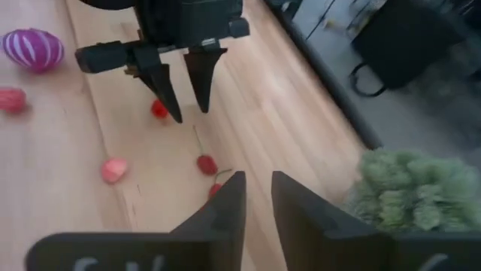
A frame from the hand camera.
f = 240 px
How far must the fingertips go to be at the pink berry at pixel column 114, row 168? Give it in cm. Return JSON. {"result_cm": 20.3}
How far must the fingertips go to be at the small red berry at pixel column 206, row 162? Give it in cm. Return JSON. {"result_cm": 20.0}
